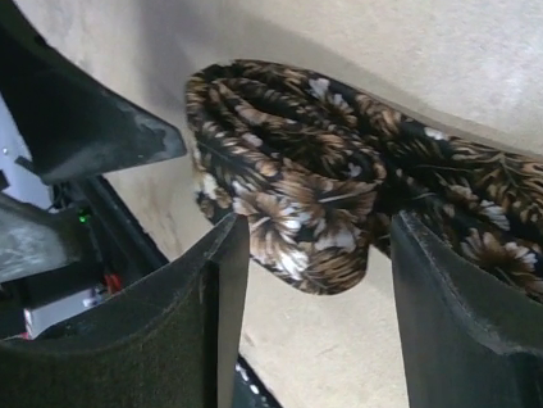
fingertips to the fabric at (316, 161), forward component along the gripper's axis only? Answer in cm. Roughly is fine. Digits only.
2
